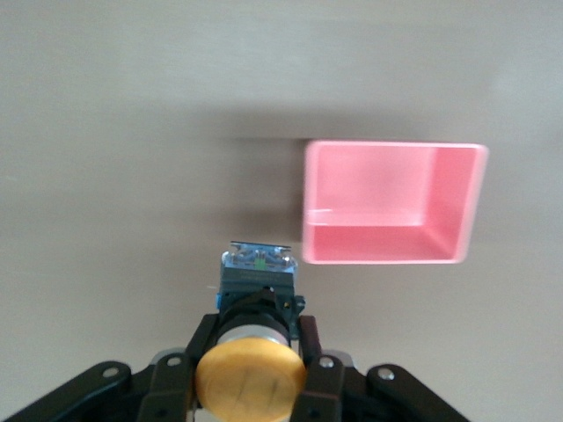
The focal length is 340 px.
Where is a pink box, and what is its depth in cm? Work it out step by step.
Position in the image: (387, 256)
Endpoints: (393, 264), (396, 142)
Span in the image = √((396 − 393)² + (264 − 142)²) = 122 px
Physical span ≈ 12.3 cm
Depth = focal length × physical span / span in the image = 340 × 12.3 / 122 = 34.3 cm
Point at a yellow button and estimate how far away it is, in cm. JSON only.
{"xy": [250, 379], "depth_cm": 11.3}
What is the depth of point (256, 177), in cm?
34.9
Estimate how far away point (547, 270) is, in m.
0.406
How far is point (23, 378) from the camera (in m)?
0.414
